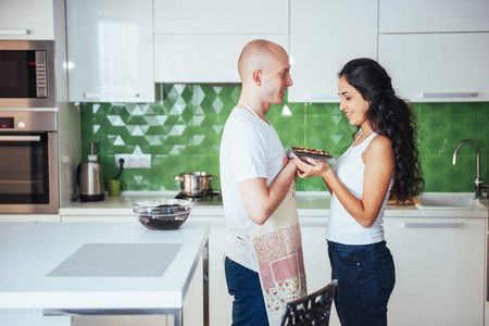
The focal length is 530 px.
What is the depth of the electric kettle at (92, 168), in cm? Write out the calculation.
Edge pixels: (90, 143), (97, 201)
Physical span ≈ 37.1 cm
Span in pixels = sqrt((97 - 90)^2 + (201 - 143)^2) = 58 px
Depth = focal length * physical span / span in pixels = 530 * 37.1 / 58 = 339.0 cm
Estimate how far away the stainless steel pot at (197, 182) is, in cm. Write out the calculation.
Edge pixels: (175, 180), (216, 177)
Physical span ≈ 26.3 cm
Span in pixels = sqrt((216 - 175)^2 + (180 - 177)^2) = 41 px
Depth = focal length * physical span / span in pixels = 530 * 26.3 / 41 = 340.0 cm
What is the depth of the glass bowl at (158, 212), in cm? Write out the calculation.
Edge pixels: (132, 210), (192, 208)
Physical span ≈ 22.7 cm
Span in pixels = sqrt((192 - 132)^2 + (210 - 208)^2) = 60 px
Depth = focal length * physical span / span in pixels = 530 * 22.7 / 60 = 200.5 cm
